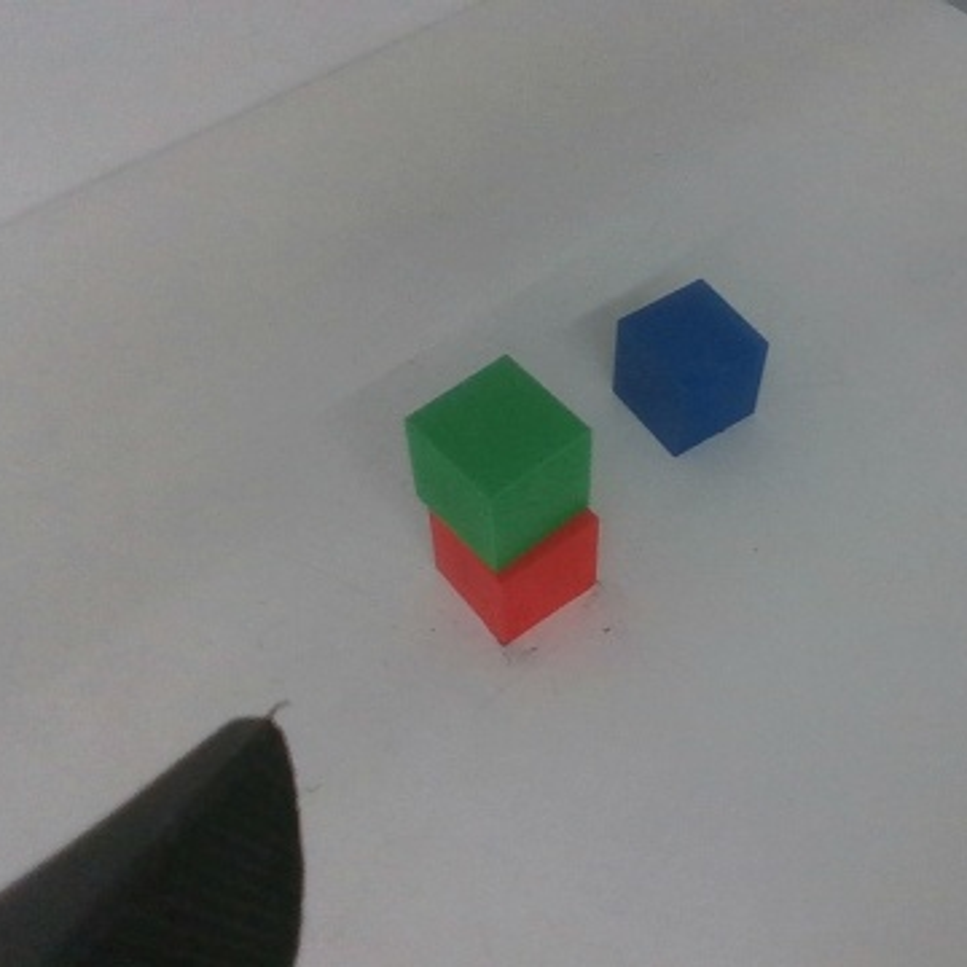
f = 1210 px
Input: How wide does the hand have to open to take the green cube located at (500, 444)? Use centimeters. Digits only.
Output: 6.8
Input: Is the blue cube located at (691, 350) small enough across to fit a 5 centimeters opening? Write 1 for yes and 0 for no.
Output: 0
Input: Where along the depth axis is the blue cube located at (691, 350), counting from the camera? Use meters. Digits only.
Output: 0.536
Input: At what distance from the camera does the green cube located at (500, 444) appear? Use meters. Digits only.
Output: 0.442
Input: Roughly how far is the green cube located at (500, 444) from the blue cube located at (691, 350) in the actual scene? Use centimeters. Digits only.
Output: 12.7
